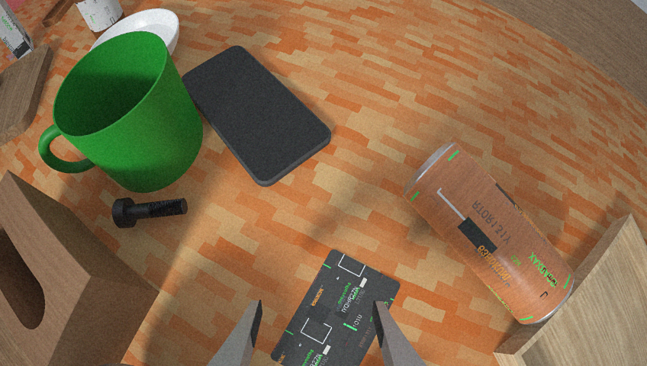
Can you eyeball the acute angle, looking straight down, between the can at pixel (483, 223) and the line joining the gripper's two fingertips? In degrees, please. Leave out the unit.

49

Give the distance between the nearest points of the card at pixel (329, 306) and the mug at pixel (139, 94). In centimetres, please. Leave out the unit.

12.7

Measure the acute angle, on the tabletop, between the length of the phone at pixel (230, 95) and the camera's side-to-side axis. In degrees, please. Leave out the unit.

50

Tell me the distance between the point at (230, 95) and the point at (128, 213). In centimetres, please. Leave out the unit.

12.7

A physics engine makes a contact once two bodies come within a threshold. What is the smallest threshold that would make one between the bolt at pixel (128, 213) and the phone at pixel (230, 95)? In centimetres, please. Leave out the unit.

4.9

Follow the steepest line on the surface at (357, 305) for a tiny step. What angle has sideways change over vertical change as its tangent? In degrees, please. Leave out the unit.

90

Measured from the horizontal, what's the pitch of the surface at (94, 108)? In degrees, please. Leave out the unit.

90

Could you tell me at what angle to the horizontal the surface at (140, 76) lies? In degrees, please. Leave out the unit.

90

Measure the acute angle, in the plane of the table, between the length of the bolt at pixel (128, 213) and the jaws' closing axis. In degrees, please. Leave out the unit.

8

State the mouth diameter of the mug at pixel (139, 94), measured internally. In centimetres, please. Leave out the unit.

9.0

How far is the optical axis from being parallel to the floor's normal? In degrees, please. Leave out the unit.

24

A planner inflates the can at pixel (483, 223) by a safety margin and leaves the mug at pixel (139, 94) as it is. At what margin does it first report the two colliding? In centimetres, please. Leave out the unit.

15.8

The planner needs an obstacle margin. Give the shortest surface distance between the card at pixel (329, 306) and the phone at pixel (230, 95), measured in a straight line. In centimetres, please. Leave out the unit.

6.3

